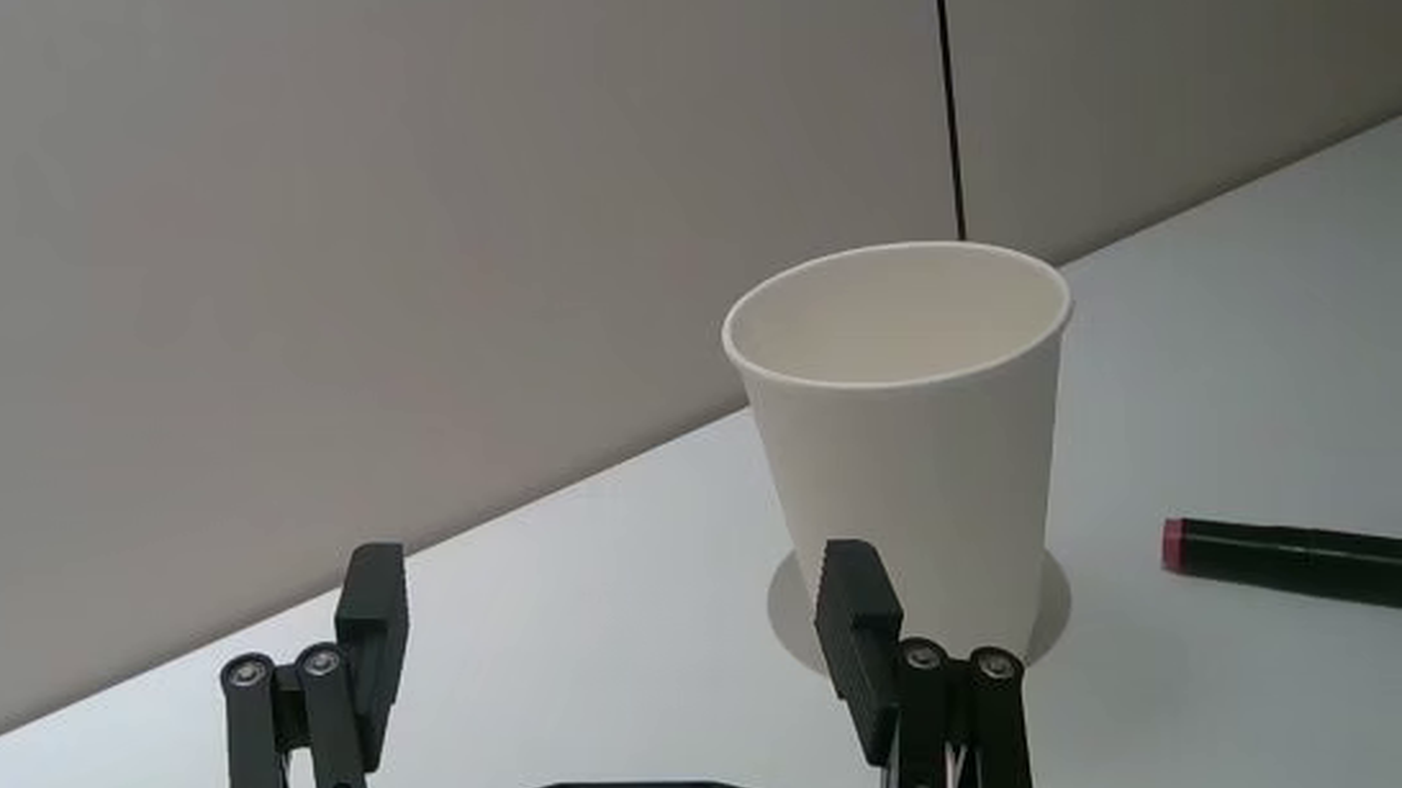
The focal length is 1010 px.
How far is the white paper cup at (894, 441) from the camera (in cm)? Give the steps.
True size ≈ 7.3 cm
Edges: (759, 429), (1051, 456)
Apparent size = √((1051 − 759)² + (456 − 429)²) = 293 px
Depth = focal length × true size ÷ apparent size = 1010 × 7.3 ÷ 293 = 25.2 cm
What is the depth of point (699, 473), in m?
0.431
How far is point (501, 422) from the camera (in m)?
0.432
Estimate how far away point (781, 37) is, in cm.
42.4
